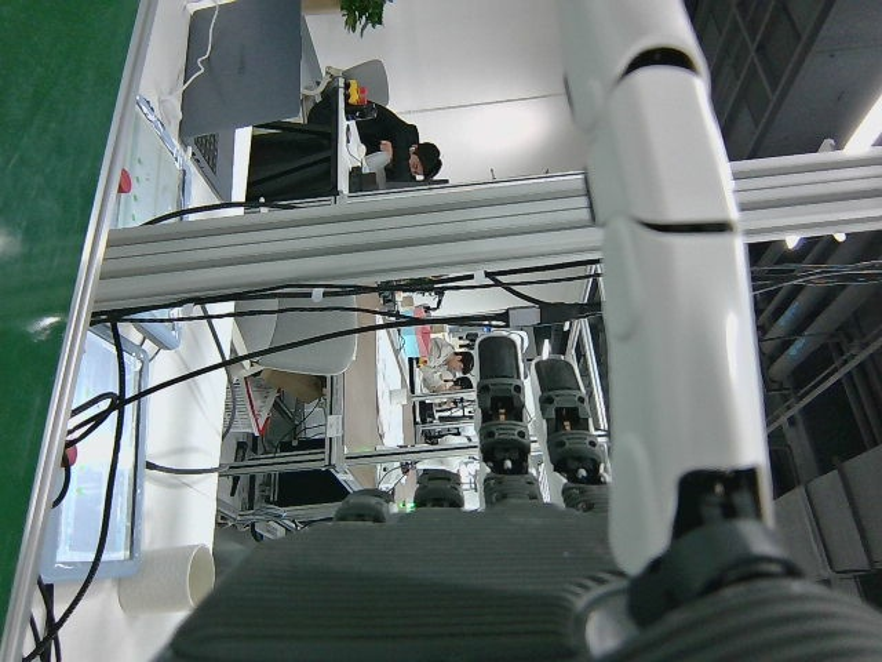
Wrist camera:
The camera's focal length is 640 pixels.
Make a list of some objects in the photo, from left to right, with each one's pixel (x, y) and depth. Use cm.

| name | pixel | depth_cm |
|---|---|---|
| white paper roll | [168, 579] | 81.2 |
| gray monitor | [251, 76] | 114.3 |
| aluminum profile beam | [547, 219] | 49.1 |

